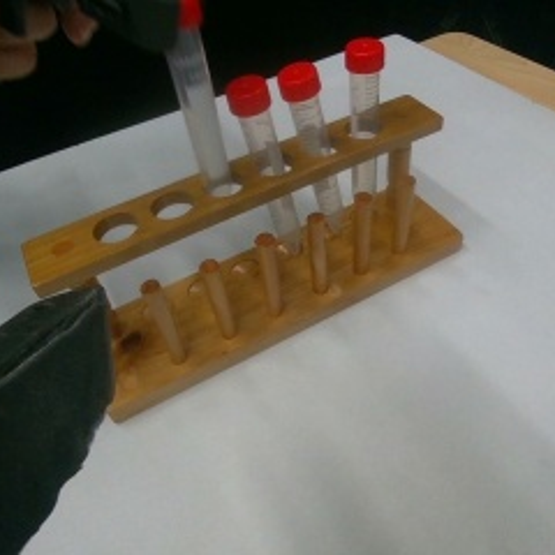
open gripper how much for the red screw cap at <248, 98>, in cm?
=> 2.0
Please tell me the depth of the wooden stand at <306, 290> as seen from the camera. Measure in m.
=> 0.305
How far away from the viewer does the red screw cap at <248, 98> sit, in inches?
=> 9.3
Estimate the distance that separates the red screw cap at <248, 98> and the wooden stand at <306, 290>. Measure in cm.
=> 11.8
